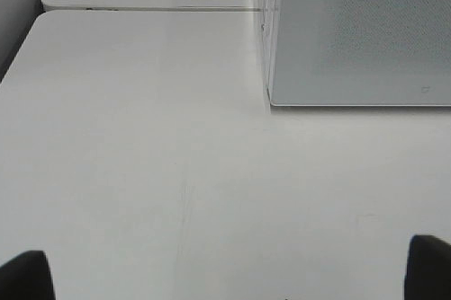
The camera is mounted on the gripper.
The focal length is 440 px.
In a straight line, how far is the microwave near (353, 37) from the fingertips?
1: 60.8 cm
2: 38.0 cm
=> 2
